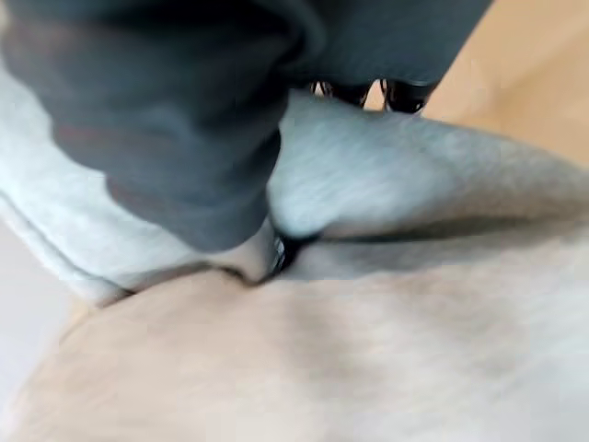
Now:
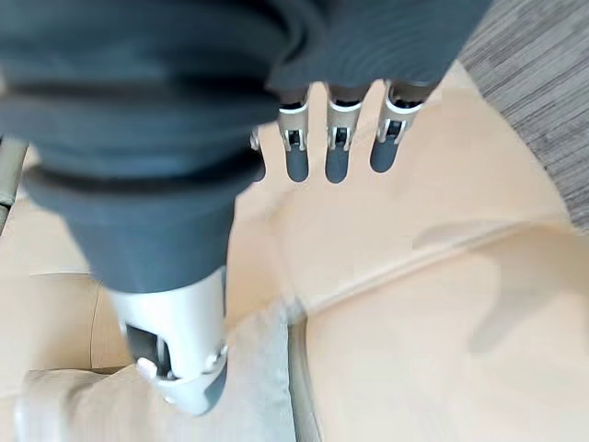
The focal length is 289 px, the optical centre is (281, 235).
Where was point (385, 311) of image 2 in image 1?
out of view
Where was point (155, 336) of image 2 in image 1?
moved
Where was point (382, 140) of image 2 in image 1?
moved
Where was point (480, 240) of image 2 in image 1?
out of view
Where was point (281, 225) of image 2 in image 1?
[533, 112]
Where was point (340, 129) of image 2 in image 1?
moved
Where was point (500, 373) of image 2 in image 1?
out of view
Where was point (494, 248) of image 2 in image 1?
out of view
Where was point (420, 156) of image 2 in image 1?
out of view
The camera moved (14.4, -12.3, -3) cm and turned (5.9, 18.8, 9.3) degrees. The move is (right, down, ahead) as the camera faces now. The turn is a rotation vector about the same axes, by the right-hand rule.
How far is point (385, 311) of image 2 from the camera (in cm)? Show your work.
Match in image 1: out of view, so can't triangulate
Estimated depth ≈ 30.7 cm
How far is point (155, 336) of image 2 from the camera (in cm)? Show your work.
Match in image 1: it moved, so can't triangulate
Estimated depth ≈ 8.1 cm
